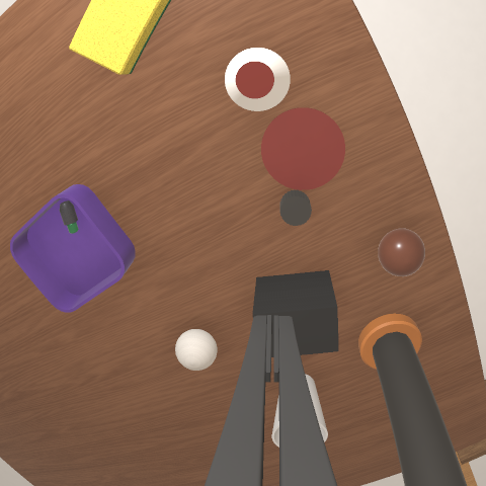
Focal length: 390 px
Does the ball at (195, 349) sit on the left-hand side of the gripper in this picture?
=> yes
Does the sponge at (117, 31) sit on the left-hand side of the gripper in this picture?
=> yes
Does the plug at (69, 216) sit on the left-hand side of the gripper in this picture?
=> yes
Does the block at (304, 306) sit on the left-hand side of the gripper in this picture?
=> no
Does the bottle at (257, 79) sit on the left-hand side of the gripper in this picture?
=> yes
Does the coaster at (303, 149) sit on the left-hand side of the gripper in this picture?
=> no
